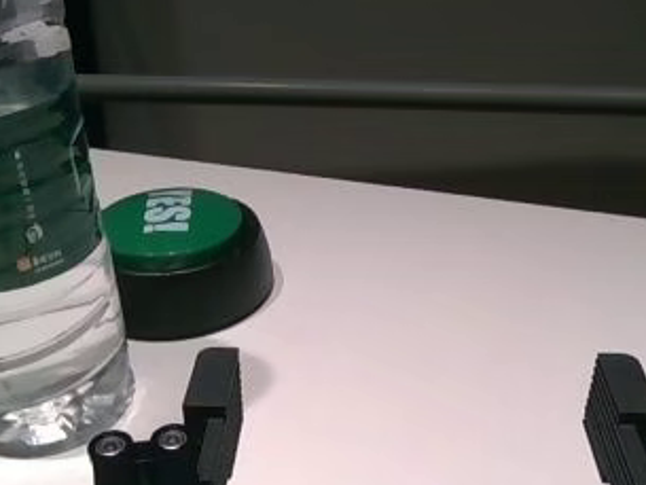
How far would I have to move to get from pixel [45, 73] to pixel [464, 443] in a straight line (metres)?
Answer: 0.174 metres
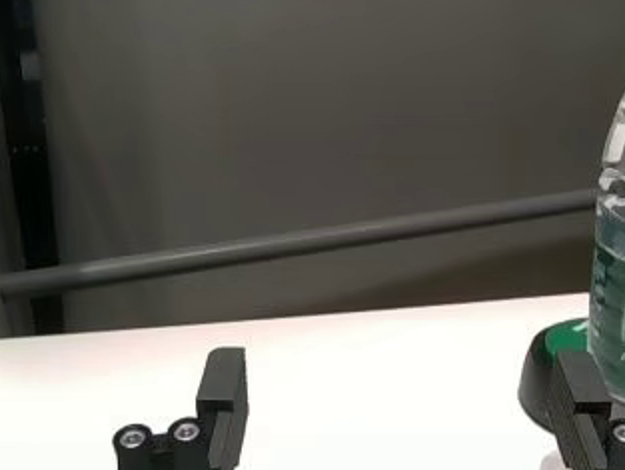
How far would I have to move to get from pixel [360, 437] to pixel [344, 171] in a straight line (metres)?
Answer: 0.591 metres
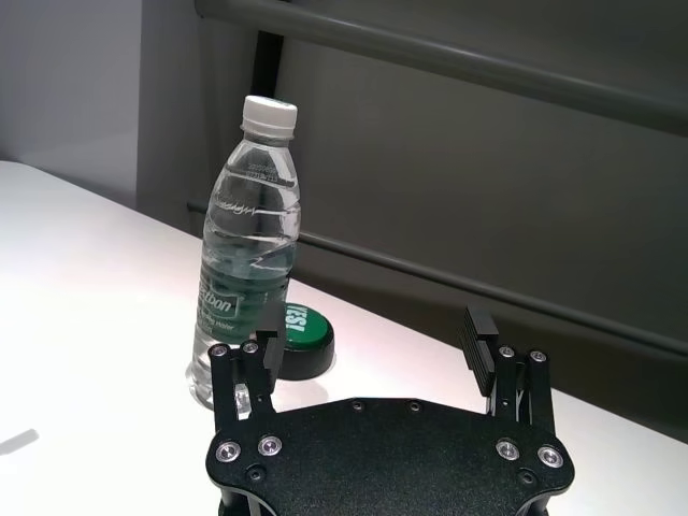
How far would I have to move to get from pixel [511, 171] to pixel [533, 226] in a straight line (metres)?
Answer: 0.122 metres
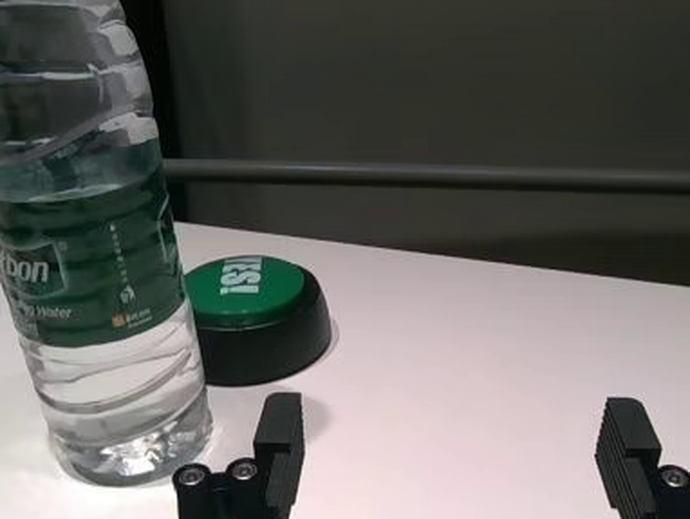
How far would I have to move to get from pixel [100, 342] to pixel [522, 66] in a straight line (metres)?
Answer: 0.700 metres
